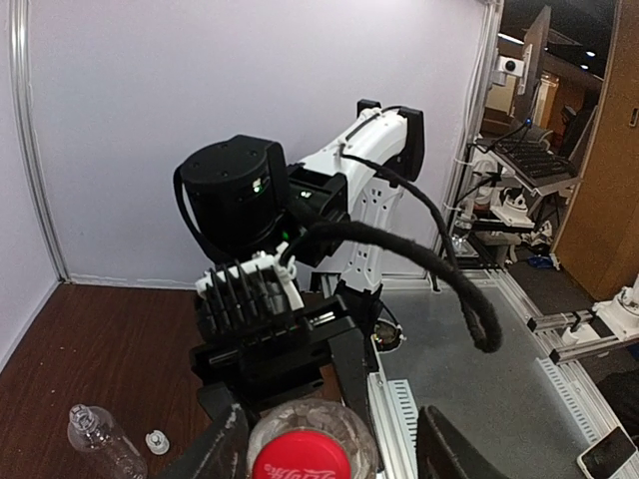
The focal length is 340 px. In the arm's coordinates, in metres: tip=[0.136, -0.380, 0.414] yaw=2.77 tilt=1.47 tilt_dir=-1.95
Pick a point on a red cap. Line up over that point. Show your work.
Red cap: at (300, 461)
Going straight down, the gripper lands: below the image
Gap right in the image ≈ -0.008 m
Gap up in the image ≈ -0.014 m, ignoring height (the point only appears above the landing spot because of the viewpoint)
Image right, in the arm's axes = (cos(yaw), sin(yaw)) = (cos(2.77), sin(2.77)) = (-0.932, 0.363)
Image up, in the arm's axes = (-sin(yaw), cos(yaw)) = (-0.363, -0.932)
Move = gap right · image right + gap up · image up = -0.008 · (-0.932, 0.363) + (-0.014) · (-0.363, -0.932) = (0.013, 0.010) m
New position = tip + move = (0.136, -0.380) + (0.013, 0.010) = (0.149, -0.370) m
Length of the move = √(0.013² + 0.010²) = 0.016 m
Lined up to begin with (within 0.02 m)? 0.016 < 0.02, so yes
